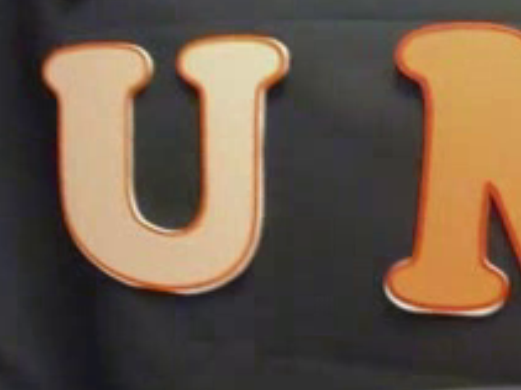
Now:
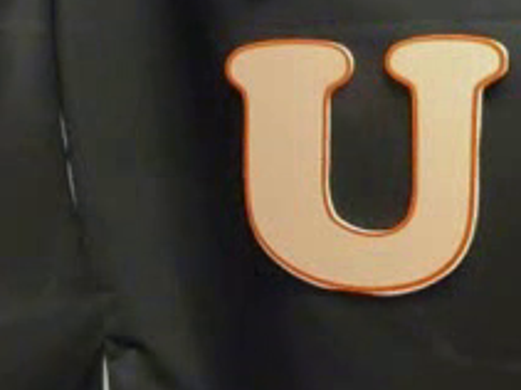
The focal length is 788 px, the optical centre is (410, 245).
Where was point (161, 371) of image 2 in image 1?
[1, 364]
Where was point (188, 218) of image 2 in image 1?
[25, 216]
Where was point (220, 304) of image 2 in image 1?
[58, 300]
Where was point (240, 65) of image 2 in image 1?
[55, 69]
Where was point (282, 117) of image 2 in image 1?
[90, 119]
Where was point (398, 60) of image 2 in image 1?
[189, 62]
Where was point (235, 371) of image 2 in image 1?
[68, 366]
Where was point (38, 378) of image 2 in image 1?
out of view
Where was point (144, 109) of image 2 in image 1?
out of view
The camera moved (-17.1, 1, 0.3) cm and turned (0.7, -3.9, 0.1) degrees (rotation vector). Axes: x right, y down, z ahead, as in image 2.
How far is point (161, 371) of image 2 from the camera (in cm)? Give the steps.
Match in image 1: (1, 364)
Lens distortion: too large to triangulate
Depth ~ 102.9 cm
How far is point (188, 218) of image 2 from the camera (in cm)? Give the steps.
Match in image 1: (25, 216)
Lens distortion: too large to triangulate
Depth ~ 100.5 cm
